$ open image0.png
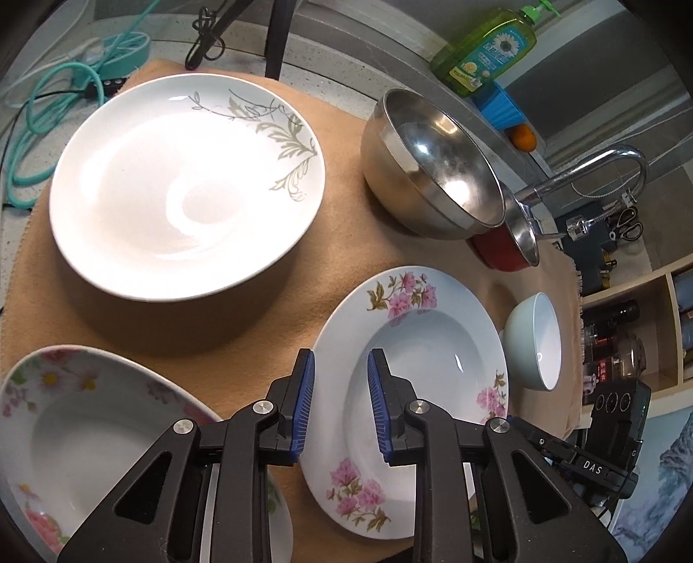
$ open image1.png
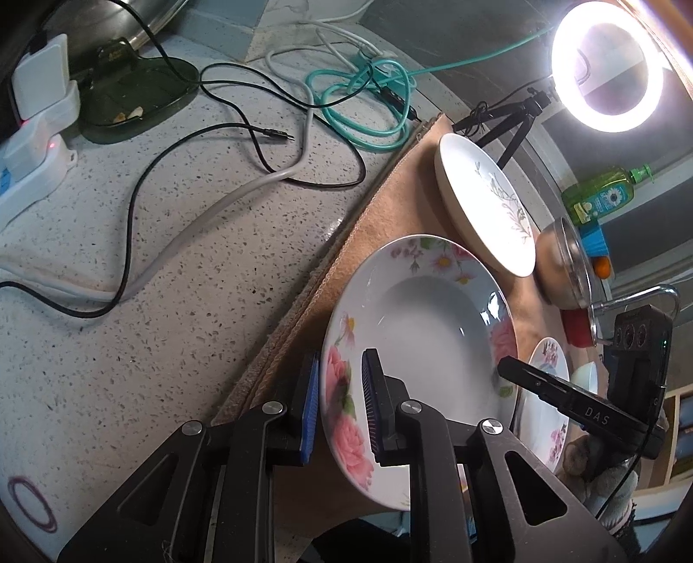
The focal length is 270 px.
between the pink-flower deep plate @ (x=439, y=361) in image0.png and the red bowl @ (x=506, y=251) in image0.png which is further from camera the red bowl
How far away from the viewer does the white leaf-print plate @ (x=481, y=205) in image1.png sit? 0.28 meters
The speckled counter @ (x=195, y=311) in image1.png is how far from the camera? 0.14 meters
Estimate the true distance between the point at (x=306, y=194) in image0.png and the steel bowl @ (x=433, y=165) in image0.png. 0.14 meters
